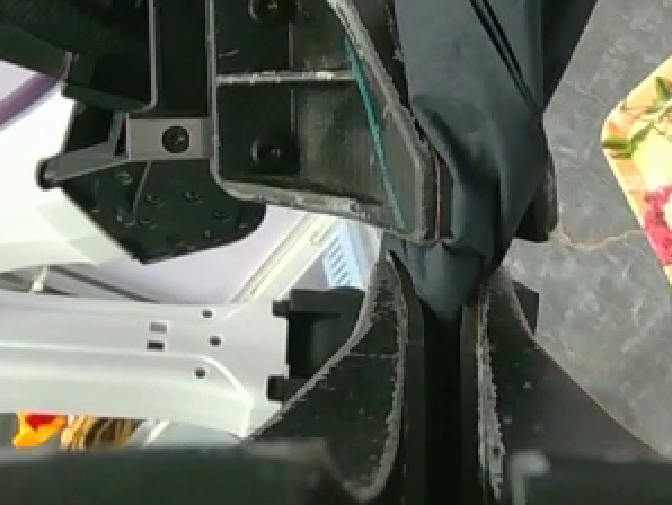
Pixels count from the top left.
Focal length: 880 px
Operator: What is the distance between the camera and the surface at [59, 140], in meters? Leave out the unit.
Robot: 0.331
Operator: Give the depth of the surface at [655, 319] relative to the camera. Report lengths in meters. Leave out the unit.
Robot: 0.482
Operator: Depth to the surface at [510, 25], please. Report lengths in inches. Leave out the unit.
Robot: 4.4
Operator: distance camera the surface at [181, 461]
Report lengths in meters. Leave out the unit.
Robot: 0.036
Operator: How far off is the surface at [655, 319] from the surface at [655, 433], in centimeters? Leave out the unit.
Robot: 6.4
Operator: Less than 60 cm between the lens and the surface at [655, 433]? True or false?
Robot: True
